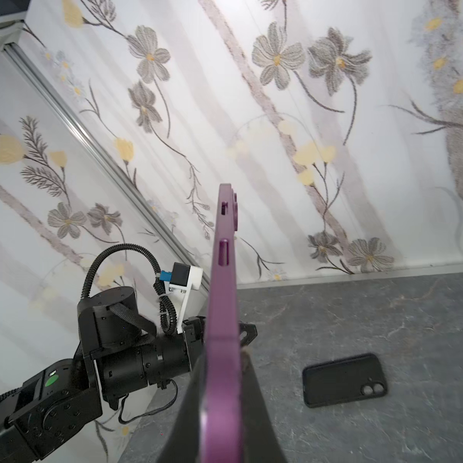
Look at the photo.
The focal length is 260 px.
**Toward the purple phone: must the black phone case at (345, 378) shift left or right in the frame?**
Left.

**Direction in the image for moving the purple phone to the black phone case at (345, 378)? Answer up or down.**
Down.

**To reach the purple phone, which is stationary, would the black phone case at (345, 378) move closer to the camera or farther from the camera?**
Closer.

